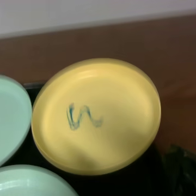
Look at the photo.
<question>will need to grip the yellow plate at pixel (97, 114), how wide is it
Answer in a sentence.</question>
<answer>The breadth of the yellow plate at pixel (97, 114) is about 0.176 metres.</answer>
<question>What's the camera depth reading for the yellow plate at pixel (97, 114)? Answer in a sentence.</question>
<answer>The distance between the camera and the yellow plate at pixel (97, 114) comes out to 0.265 metres.</answer>
